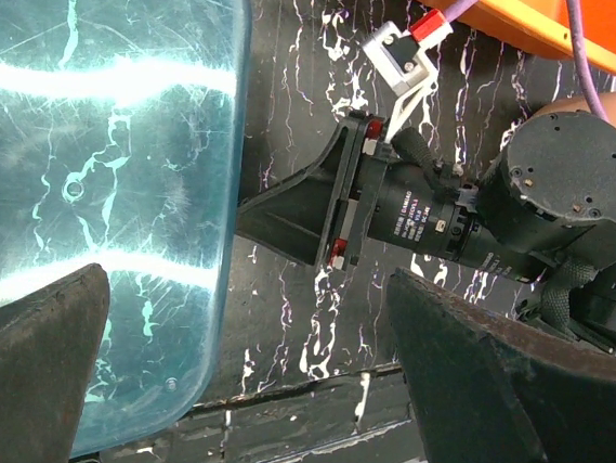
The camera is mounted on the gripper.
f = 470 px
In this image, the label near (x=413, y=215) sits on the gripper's right.
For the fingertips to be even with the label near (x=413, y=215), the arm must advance 0.102 m.
